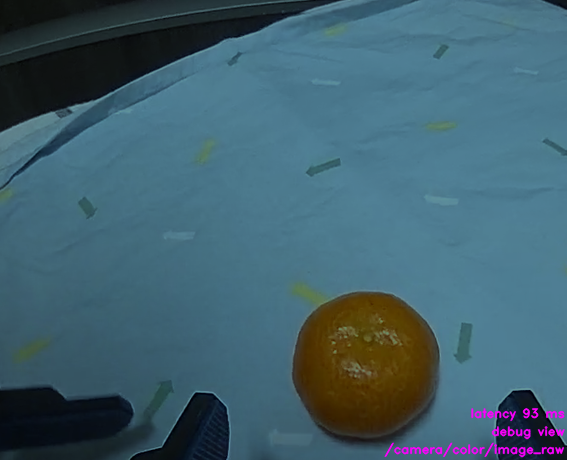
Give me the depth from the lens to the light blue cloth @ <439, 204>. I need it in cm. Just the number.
21.3
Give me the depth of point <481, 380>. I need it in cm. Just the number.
16.5
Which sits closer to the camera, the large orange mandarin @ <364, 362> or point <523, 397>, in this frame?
point <523, 397>
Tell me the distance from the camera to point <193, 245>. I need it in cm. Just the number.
21.2
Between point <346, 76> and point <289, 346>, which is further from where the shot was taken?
point <346, 76>
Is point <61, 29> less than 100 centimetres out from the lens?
yep
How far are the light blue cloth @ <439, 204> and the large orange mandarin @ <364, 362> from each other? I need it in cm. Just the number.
9.6
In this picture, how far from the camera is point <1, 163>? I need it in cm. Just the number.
26.0
